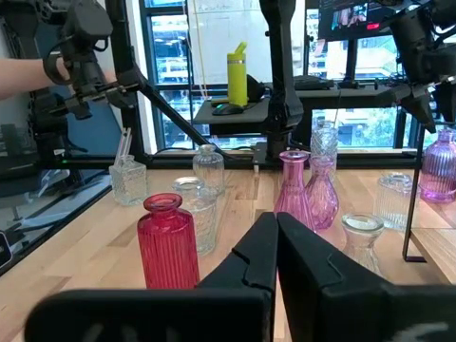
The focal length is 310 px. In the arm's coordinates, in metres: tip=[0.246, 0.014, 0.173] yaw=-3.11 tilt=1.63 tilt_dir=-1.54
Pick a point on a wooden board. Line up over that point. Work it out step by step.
Wooden board: at (88, 256)
Where the gripper would land: below the image
Offset right in the image ≈ -0.240 m
Offset up in the image ≈ 0.275 m
Image right, in the arm's axes = (cos(yaw), sin(yaw)) = (cos(-3.11), sin(-3.11)) = (-1.000, -0.032)
Image up, in the arm's axes = (-sin(yaw), cos(yaw)) = (0.032, -1.000)
Move = offset right · image right + offset up · image up = -0.240 · (-1.000, -0.032) + 0.275 · (0.032, -1.000) = (0.249, -0.267) m
New position = tip + move = (0.246, 0.014) + (0.249, -0.267) = (0.495, -0.253) m
Length of the move = √(0.249² + (-0.267)²) = 0.365 m
Lined up already (within 0.02 m)? 0.365 ≥ 0.02, so no
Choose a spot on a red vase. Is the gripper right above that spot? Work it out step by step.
Red vase: at (164, 227)
Where the gripper would land: below the image
Offset right in the image ≈ -0.087 m
Offset up in the image ≈ 0.147 m
Image right, in the arm's axes = (cos(yaw), sin(yaw)) = (cos(-3.11), sin(-3.11)) = (-1.000, -0.032)
Image up, in the arm's axes = (-sin(yaw), cos(yaw)) = (0.032, -1.000)
Move = offset right · image right + offset up · image up = -0.087 · (-1.000, -0.032) + 0.147 · (0.032, -1.000) = (0.092, -0.144) m
New position = tip + move = (0.246, 0.014) + (0.092, -0.144) = (0.338, -0.130) m
Length of the move = √(0.092² + (-0.144)²) = 0.171 m
Lined up (within 0.02 m)? 0.171 ≥ 0.02, so no
